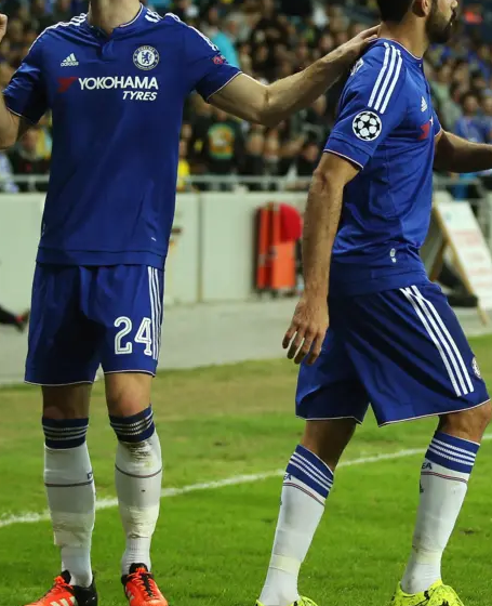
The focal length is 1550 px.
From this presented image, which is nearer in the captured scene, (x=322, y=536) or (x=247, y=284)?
(x=322, y=536)

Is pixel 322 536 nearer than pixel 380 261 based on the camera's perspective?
No

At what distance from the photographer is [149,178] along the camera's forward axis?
5.28 m

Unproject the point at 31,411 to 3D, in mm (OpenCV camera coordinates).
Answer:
(-1499, 760, 10840)

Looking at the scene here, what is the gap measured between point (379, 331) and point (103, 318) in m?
0.92

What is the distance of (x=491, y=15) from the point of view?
3629 cm

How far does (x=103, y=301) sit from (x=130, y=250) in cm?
20

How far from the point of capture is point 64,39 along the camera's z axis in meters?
5.37

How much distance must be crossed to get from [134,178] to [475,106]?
1804 cm

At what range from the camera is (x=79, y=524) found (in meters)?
5.48

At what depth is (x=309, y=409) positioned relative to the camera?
17.0 ft

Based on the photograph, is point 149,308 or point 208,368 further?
point 208,368

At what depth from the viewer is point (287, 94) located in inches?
210

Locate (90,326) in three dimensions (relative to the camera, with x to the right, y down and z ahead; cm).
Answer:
(-53, 8, 529)

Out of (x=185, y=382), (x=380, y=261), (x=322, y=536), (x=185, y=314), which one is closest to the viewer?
(x=380, y=261)

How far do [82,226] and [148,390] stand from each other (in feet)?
1.98

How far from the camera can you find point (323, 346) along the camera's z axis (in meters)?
5.18

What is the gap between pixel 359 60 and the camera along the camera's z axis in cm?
511

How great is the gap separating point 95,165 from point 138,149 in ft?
0.52

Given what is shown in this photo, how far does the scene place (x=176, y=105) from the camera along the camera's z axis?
17.6 feet

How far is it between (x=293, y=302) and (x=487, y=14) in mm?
18836

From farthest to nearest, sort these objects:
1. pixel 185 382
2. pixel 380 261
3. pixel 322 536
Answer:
pixel 185 382
pixel 322 536
pixel 380 261

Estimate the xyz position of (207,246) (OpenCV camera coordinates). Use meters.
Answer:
(-0.47, -0.69, 18.85)
